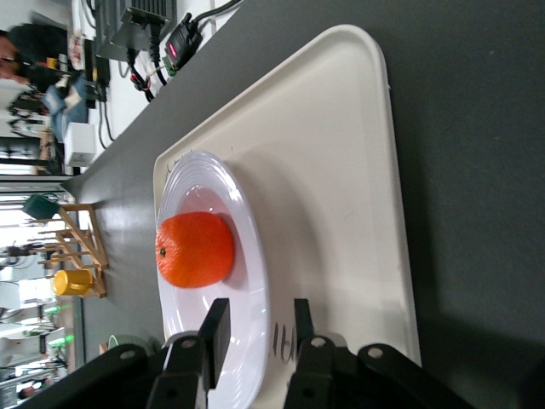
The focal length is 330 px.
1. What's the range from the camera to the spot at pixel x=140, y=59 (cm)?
Depth: 53.6 centimeters.
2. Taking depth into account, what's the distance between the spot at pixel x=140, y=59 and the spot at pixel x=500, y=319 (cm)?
Just about 58.5 centimeters.
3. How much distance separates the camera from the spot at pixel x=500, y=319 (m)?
I'd estimate 0.135 meters.
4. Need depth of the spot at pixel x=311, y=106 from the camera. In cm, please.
It's 21.7 centimeters away.
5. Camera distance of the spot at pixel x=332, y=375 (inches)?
I'd say 4.0 inches.
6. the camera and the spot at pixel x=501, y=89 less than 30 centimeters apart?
Yes.
